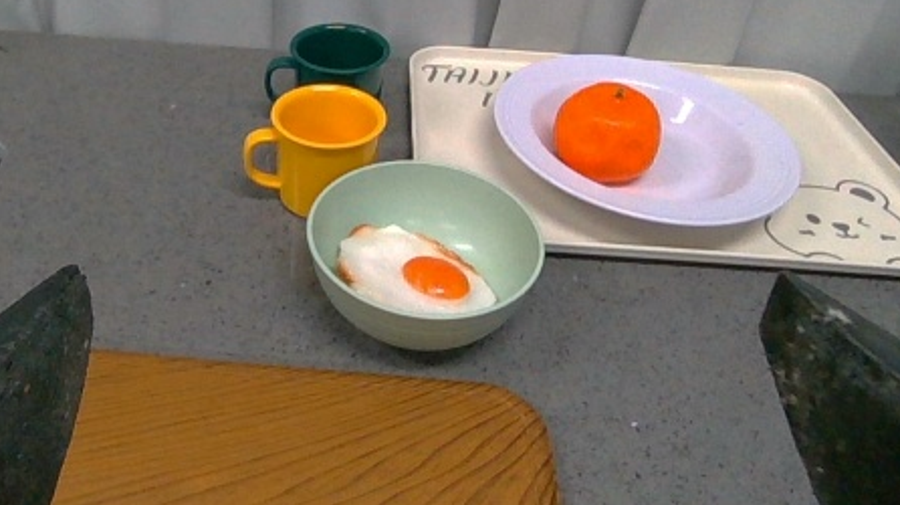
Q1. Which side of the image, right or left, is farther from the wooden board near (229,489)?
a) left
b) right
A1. b)

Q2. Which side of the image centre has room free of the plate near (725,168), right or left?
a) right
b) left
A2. b)

